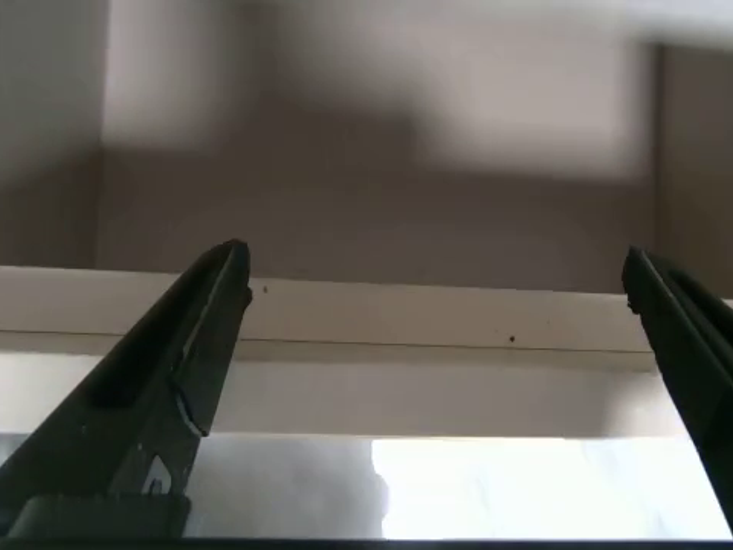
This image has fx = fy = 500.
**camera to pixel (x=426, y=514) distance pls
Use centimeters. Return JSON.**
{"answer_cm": 31.0}

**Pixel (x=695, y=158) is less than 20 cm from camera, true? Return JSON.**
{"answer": false}

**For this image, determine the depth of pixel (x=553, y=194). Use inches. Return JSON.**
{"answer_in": 12.3}

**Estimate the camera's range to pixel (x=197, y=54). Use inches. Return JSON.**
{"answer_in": 11.9}

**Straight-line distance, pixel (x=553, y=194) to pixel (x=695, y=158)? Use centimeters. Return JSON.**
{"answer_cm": 8.5}

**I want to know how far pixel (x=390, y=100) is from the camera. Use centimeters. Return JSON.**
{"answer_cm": 31.0}

